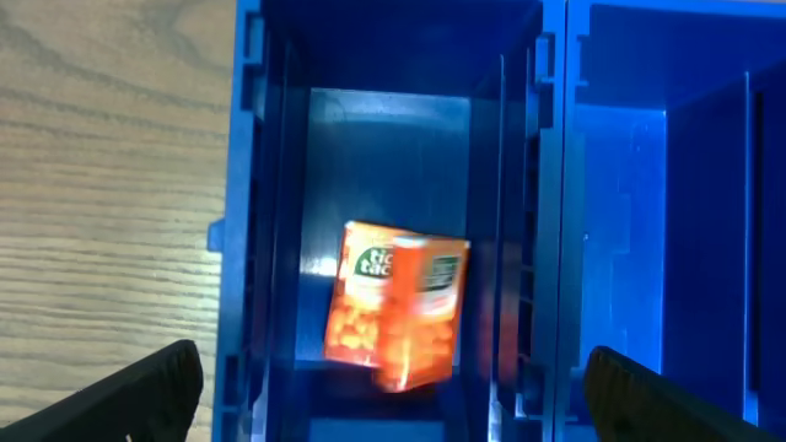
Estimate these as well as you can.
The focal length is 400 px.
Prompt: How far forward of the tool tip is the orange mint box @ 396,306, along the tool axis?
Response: 6.2 centimeters

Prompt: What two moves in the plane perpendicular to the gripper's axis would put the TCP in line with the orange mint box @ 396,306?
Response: right 0.1 centimeters, then down 3.0 centimeters

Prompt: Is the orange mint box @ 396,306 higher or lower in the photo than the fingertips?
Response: higher

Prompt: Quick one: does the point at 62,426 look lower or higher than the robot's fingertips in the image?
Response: lower

